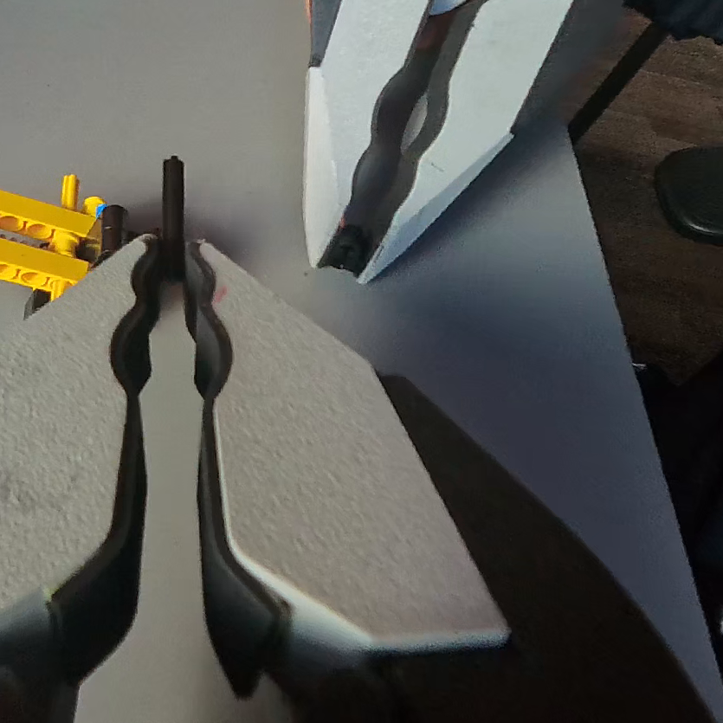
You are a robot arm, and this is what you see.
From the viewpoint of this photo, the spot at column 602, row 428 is 252 millimeters away.
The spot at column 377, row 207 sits 264 millimeters from the camera.
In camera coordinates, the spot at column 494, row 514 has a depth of 84 millimeters.
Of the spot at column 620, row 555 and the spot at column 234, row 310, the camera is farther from the spot at column 620, row 555.
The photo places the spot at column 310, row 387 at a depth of 96 millimeters.
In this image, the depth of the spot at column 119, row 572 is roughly 72 millimeters.
